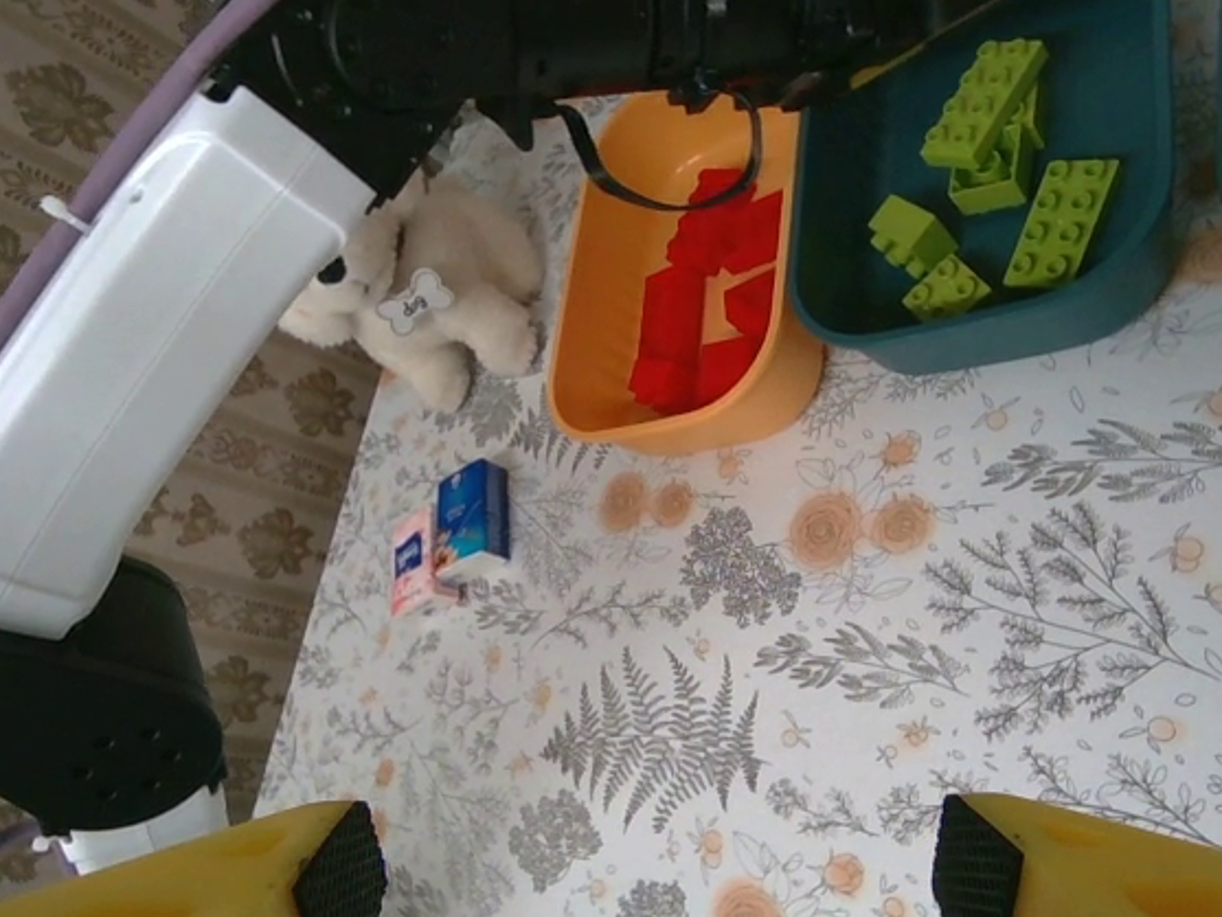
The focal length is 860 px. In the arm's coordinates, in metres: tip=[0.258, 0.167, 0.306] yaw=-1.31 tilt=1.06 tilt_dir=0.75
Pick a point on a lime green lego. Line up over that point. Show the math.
Lime green lego: pixel (1073, 191)
Spot straight below the gripper: (1201, 877)
Gap right in the picture: about 0.028 m (as if seen from straight overhead; perspective puts the point's pixel left of the landing spot)
Gap up in the picture: about 0.286 m
Picture right, in the arm's axes = (cos(yaw), sin(yaw)) = (cos(-1.31), sin(-1.31)) = (0.258, -0.966)
Picture up, in the arm's axes = (-sin(yaw), cos(yaw)) = (0.966, 0.258)
Move = gap right * picture right + gap up * picture up = 0.028 * (0.258, -0.966) + 0.286 * (0.966, 0.258) = (0.283, 0.047) m
New position = tip + move = (0.258, 0.167) + (0.283, 0.047) = (0.541, 0.214) m
Distance to move = sqrt(0.283^2 + 0.047^2) = 0.287 m
Already lined up (within 0.02 m)? 0.287 >= 0.02, so no
